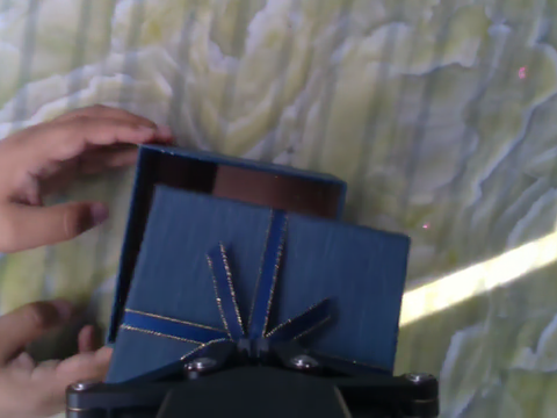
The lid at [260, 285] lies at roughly 194mm from the camera.
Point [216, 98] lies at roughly 414mm from the camera.
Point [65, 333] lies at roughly 434mm from the camera.
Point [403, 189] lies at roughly 435mm from the camera.
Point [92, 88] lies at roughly 407mm from the camera.
